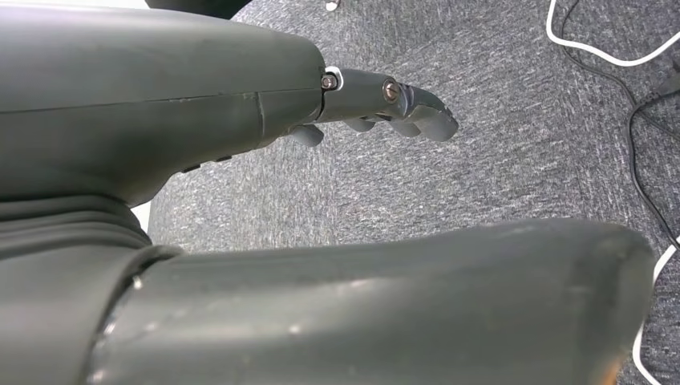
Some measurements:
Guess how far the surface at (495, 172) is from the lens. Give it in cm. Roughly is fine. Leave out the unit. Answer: 41
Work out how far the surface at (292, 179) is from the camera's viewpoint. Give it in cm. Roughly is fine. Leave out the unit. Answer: 59
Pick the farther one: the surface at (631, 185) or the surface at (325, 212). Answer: surface at (325, 212)
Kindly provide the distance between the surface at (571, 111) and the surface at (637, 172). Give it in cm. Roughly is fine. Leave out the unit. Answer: 9
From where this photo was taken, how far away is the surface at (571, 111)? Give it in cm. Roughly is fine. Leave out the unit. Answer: 37
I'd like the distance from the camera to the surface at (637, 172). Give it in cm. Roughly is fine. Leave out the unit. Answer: 33
